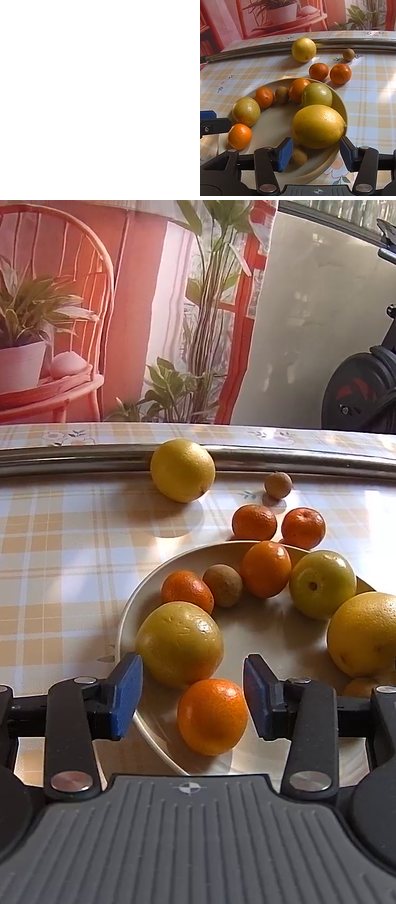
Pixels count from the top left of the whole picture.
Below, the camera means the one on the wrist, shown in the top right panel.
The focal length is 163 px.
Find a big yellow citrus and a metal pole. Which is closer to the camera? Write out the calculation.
Big yellow citrus: pixel (318, 126), depth ≈ 17.5 cm
Metal pole: pixel (389, 44), depth ≈ 33.4 cm
Comparison: 17.5 < 33.4
Closer to the camera: big yellow citrus
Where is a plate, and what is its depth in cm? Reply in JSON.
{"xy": [339, 101], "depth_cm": 23.0}
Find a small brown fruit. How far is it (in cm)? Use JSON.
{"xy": [298, 157], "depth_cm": 18.5}
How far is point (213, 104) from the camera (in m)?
0.324
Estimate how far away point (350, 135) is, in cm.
22.0
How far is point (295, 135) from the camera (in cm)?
19.0
